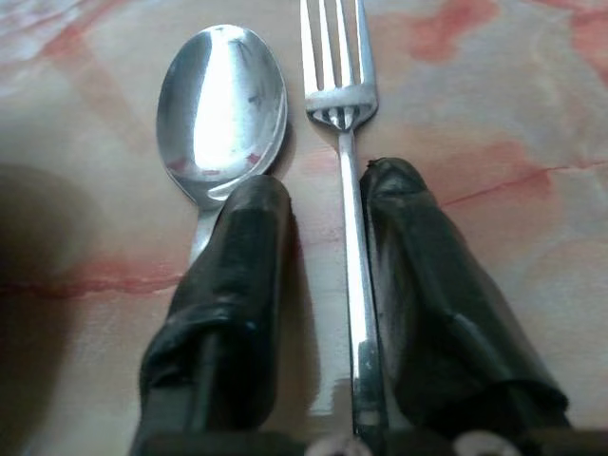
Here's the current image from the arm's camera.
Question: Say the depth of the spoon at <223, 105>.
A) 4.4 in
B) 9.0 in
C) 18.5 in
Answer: A

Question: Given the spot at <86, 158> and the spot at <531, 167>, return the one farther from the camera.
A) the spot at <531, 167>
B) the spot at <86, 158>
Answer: B

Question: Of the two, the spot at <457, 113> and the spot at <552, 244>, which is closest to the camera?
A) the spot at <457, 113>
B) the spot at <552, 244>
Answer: B

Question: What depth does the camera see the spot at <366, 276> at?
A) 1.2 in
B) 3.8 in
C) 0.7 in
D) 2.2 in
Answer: B

